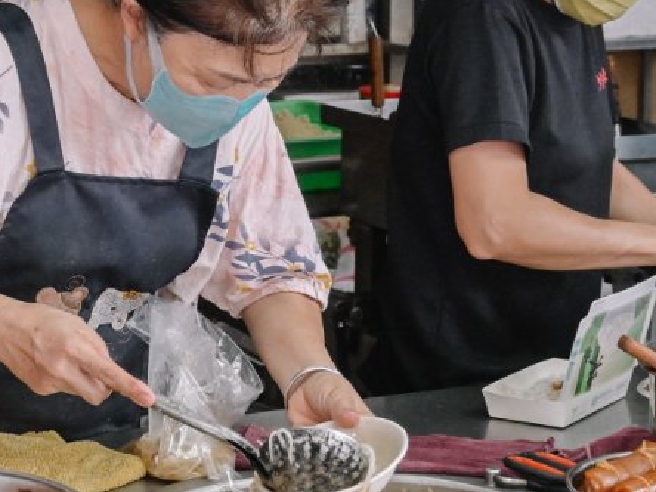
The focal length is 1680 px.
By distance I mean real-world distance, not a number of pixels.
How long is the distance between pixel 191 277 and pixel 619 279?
175 cm

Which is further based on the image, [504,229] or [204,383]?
[504,229]

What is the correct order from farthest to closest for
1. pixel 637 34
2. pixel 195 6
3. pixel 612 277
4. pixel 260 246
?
pixel 637 34, pixel 612 277, pixel 260 246, pixel 195 6

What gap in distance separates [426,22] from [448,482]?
1047 millimetres

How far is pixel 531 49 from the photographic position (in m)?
3.05

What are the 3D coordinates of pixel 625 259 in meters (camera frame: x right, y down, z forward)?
(0.51, 0.02, 2.95)

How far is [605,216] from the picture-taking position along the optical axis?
3294mm

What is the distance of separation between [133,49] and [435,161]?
0.91 meters

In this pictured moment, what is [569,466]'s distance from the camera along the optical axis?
2.38 metres

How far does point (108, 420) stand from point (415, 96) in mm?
892

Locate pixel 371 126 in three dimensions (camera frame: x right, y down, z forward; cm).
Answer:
(12, -34, 482)

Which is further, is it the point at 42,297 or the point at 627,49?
the point at 627,49

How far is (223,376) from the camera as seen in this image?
8.02 ft

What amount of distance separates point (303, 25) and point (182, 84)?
0.20m

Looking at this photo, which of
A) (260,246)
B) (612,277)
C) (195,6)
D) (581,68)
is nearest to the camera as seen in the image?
(195,6)

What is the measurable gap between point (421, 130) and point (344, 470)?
117cm

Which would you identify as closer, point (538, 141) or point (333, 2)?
point (333, 2)

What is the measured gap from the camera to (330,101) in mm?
6086

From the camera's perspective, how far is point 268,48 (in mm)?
2234

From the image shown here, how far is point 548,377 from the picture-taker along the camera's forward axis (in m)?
2.82

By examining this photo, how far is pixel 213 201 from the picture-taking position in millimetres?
2611

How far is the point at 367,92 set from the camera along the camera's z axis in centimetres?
534

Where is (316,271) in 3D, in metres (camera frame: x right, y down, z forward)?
(-0.02, 0.04, 2.70)
